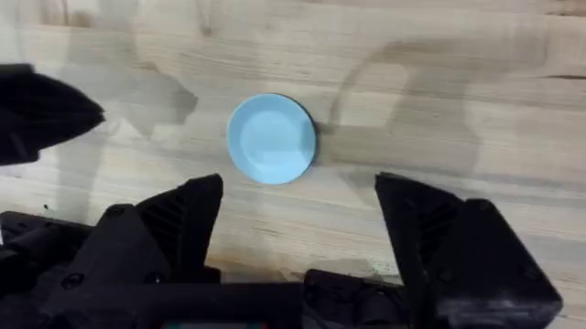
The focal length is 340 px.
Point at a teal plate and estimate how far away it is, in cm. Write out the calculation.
Pixel: (271, 132)
Endpoints: (271, 94), (271, 184)
Apparent size = 184 - 94 = 90 px
True size ≈ 11.3 cm
Distance from the camera = focal length · true size / apparent size = 340 · 11.3 / 90 = 42.7 cm
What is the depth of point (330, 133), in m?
0.408
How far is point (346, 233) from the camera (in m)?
0.434
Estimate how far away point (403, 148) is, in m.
0.394
